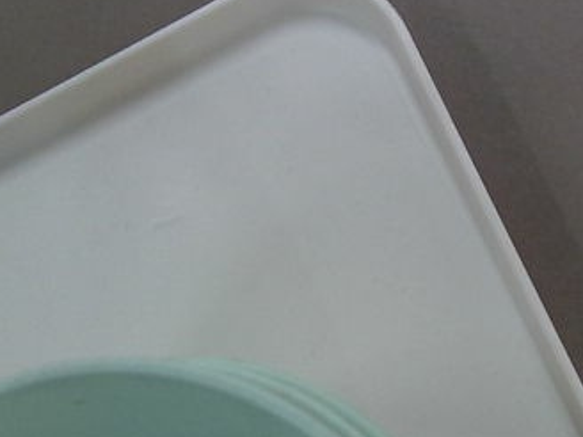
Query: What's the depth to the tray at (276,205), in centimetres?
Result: About 24.8 cm
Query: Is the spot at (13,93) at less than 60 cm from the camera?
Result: Yes
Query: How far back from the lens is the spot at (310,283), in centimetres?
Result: About 24.2 cm
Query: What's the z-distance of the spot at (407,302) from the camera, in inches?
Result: About 9.2 in
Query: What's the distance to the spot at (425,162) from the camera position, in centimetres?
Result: About 23.7 cm
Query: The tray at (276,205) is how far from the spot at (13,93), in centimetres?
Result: About 9.6 cm
